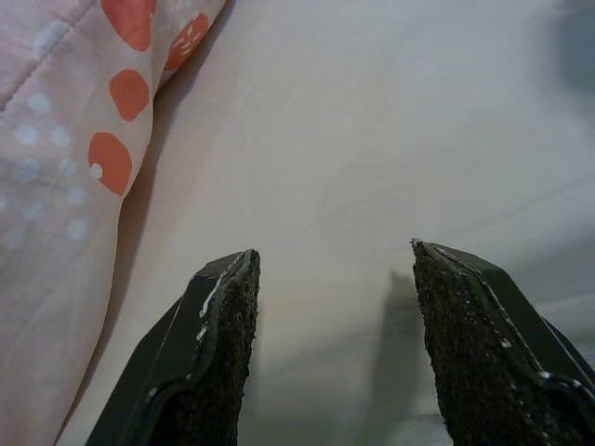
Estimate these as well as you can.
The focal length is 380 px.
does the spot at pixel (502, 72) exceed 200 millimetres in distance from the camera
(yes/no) no
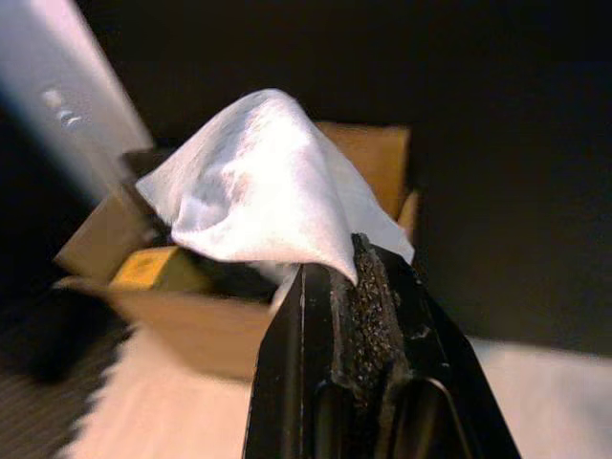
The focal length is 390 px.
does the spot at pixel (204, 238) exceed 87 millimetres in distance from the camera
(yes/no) yes
